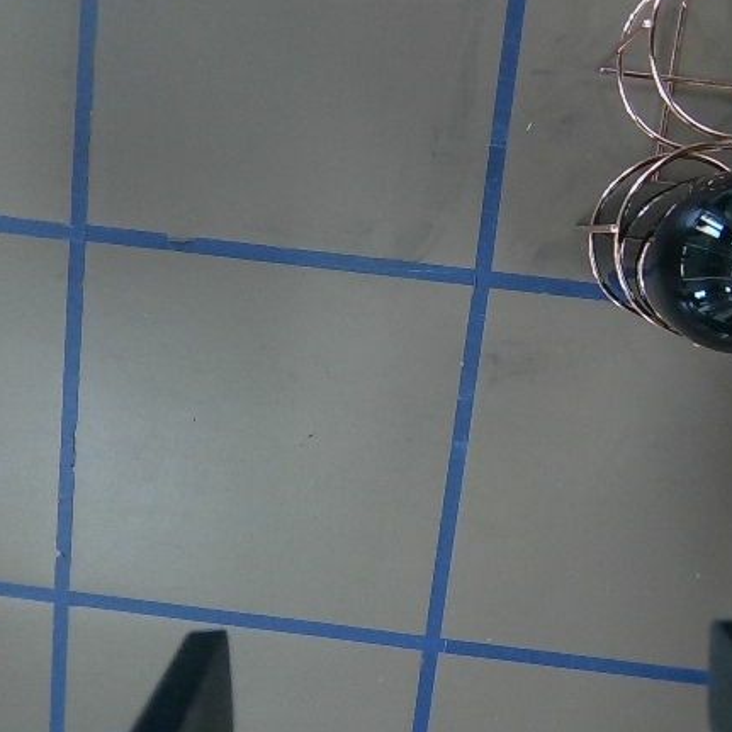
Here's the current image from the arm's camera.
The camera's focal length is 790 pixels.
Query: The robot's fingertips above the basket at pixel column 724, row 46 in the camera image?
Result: no
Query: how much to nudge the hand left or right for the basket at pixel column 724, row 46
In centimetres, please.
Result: right by 16.6
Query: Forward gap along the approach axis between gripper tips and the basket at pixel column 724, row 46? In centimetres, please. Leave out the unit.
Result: 30.0
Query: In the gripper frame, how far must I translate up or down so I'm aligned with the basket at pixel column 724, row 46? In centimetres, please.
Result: up by 20.4
